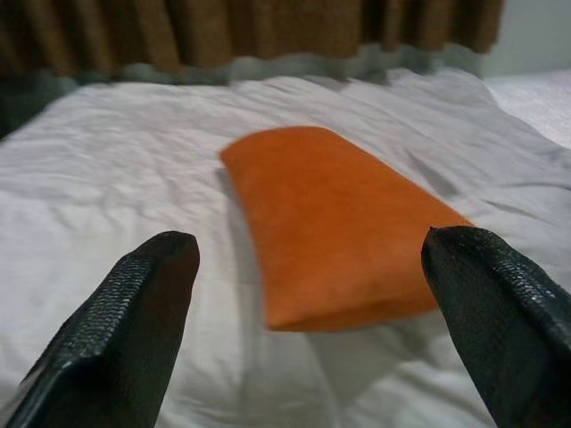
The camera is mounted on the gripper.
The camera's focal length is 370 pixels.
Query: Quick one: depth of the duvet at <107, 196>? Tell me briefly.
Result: 658 millimetres, roughly.
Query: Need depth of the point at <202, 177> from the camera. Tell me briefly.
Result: Somewhere near 701 millimetres.
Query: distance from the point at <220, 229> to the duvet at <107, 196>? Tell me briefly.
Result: I get 250 millimetres.
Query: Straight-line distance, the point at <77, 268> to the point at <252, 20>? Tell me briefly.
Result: I'd say 840 millimetres.
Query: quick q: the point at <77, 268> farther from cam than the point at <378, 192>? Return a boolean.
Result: true
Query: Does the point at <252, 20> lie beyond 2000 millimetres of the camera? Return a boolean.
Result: false
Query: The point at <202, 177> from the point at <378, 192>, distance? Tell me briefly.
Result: It's about 406 millimetres.
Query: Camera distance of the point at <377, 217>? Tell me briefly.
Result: Somewhere near 359 millimetres.
